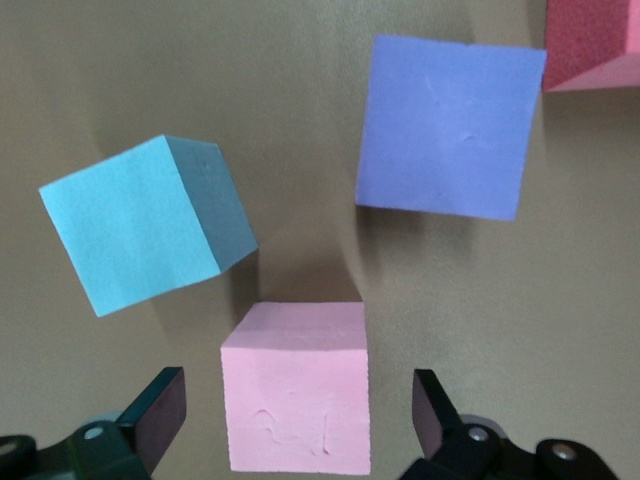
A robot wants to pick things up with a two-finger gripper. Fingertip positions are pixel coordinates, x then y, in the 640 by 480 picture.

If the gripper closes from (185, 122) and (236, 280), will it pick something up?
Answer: Yes

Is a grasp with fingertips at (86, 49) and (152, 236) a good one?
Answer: No

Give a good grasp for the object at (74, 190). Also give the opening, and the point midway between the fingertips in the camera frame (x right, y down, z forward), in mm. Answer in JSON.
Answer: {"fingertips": [[119, 149], [205, 294]], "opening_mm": 79, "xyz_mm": [-76, -10, 185]}

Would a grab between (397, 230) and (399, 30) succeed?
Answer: Yes

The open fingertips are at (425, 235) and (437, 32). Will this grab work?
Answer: Yes

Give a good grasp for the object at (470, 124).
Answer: [[333, 123], [529, 151]]

